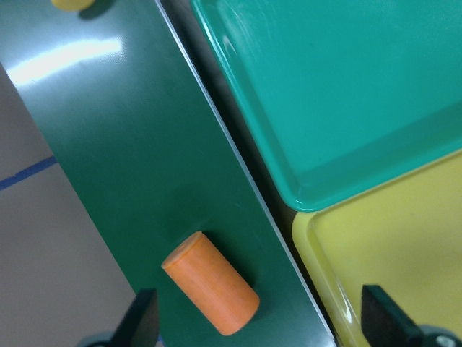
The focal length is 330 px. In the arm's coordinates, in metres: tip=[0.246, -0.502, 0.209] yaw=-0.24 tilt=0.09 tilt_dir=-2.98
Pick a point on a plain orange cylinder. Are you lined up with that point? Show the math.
Plain orange cylinder: pixel (196, 265)
Spot straight below the gripper: (258, 218)
Error right in the picture ≈ -0.052 m
Error up in the picture ≈ -0.032 m
Picture right, in the arm's axes = (cos(yaw), sin(yaw)) = (cos(-0.24), sin(-0.24)) = (0.971, -0.238)
Picture up, in the arm's axes = (-sin(yaw), cos(yaw)) = (0.238, 0.971)
Move = error right × picture right + error up × picture up = -0.052 × (0.971, -0.238) + (-0.032) × (0.238, 0.971) = (-0.058, -0.019) m
New position = tip + move = (0.246, -0.502) + (-0.058, -0.019) = (0.188, -0.521) m
Length of the move = √((-0.058)² + (-0.019)²) = 0.061 m
Lined up (within 0.02 m)? 0.061 ≥ 0.02, so no
